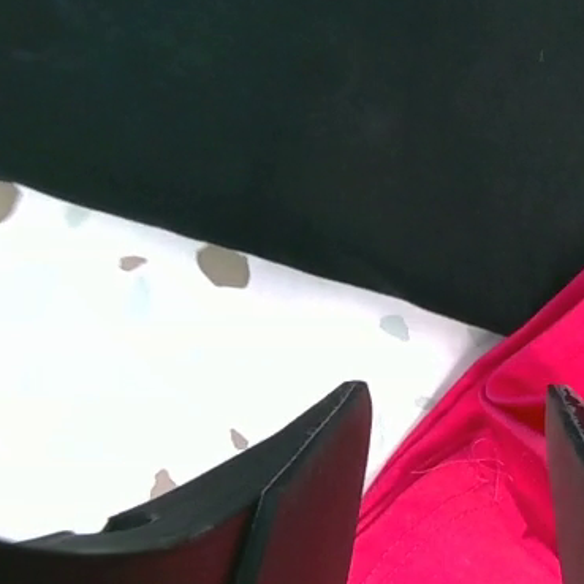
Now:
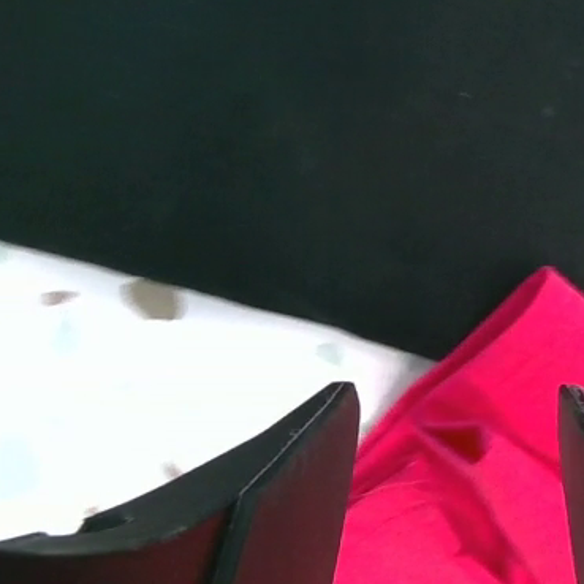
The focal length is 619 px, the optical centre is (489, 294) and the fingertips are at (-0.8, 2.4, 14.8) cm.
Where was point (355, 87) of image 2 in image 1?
[427, 48]
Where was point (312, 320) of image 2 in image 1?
[379, 291]
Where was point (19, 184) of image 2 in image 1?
[96, 146]
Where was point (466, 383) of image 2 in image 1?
[535, 359]
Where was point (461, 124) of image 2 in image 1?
[536, 87]
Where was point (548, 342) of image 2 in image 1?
out of view
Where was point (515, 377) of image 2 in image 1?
out of view
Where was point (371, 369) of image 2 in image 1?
[436, 343]
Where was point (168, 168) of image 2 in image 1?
[239, 132]
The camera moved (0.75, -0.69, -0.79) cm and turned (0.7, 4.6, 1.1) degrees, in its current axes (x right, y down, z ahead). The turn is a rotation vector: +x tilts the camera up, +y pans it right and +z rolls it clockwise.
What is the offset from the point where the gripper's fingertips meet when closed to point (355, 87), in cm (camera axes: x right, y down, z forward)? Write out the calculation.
In image 1: (427, 48)
Lens distortion: small
With the camera's turn undone = (427, 48) rotated by (-0.7, -4.6, -1.1) degrees = (372, 56)
Disparity in y = 56 - 87 = -31 px
Pixels from centre = 56 - 294 = -238 px
Depth = (focal length × move down - pixels from centre × move ahead) / disparity = (619 × (-0.69) - (-238) × (-0.79)) / (-31) = (-427.11 - 188.02) / (-31) = -615.13 / (-31) = 19.8 cm
Right of the camera = (x - centre x) × depth / focal length = (355 - 489) × 19.8 / 619 = -4.3 cm
Down from the camera = (y - centre y) × depth / focal length = (87 - 294) × 19.8 / 619 = -6.6 cm
From the fingertips = (right, down, depth) - fingertips = (-4.3, -6.6, 19.8) - (-0.8, 2.4, 14.8) = (-3.5, -9.0, 5.0) cm
Would closing now pinch that exact spot? no
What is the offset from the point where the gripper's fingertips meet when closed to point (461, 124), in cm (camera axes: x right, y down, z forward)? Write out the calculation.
In image 1: (536, 87)
Lens distortion: small
With the camera's turn undone = (536, 87) rotated by (-0.7, -4.6, -1.1) degrees = (482, 96)
Disparity in y = 96 - 124 = -28 px
Pixels from centre = 96 - 294 = -198 px
Depth = (focal length × move down - pixels from centre × move ahead) / disparity = (619 × (-0.69) - (-198) × (-0.79)) / (-28) = (-427.11 - 156.42) / (-28) = -583.53 / (-28) = 20.8 cm
Right of the camera = (x - centre x) × depth / focal length = (461 - 489) × 20.8 / 619 = -0.9 cm
Down from the camera = (y - centre y) × depth / focal length = (124 - 294) × 20.8 / 619 = -5.7 cm
From the fingertips = (right, down, depth) - fingertips = (-0.9, -5.7, 20.8) - (-0.8, 2.4, 14.8) = (-0.1, -8.1, 6.0) cm
Would closing now pinch that exact spot? no
